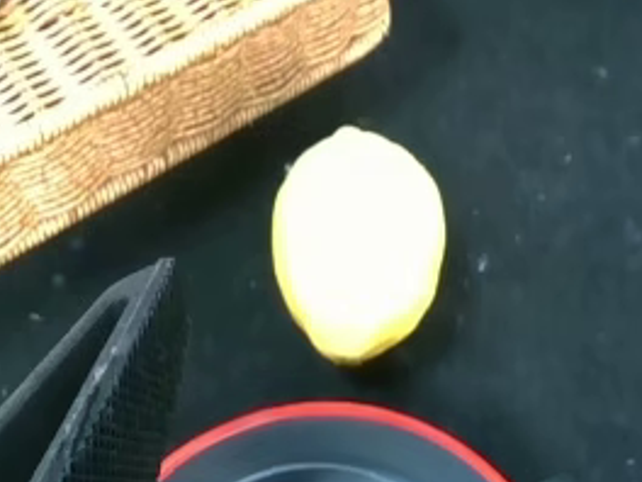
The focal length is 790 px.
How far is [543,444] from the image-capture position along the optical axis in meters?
0.30

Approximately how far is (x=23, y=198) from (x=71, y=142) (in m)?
0.03

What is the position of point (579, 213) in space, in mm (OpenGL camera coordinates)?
(116, 13, -341)

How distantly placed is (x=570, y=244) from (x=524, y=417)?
8.1 centimetres

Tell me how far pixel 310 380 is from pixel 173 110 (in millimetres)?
114

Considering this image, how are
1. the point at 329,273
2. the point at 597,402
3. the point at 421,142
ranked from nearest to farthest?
the point at 329,273 < the point at 597,402 < the point at 421,142

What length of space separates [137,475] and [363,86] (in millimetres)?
281

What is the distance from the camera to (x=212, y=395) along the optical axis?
302mm

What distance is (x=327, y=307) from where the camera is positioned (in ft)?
0.90

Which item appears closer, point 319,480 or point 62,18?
point 319,480

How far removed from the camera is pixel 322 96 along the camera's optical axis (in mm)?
359

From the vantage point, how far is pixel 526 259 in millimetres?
331

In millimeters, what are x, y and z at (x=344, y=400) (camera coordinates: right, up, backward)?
(10, -62, -303)

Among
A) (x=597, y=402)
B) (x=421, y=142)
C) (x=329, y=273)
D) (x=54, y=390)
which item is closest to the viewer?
(x=54, y=390)

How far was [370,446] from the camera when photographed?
27.0 cm

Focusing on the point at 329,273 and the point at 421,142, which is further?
the point at 421,142

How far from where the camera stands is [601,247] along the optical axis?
335 mm

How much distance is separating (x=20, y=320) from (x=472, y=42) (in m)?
0.23

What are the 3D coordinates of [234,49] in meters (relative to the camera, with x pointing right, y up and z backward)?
(-0.030, 0.070, -0.300)

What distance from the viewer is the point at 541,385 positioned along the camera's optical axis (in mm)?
308

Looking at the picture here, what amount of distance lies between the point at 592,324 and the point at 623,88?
124 mm

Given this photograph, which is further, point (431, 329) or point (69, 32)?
point (69, 32)

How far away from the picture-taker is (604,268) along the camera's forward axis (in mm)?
331
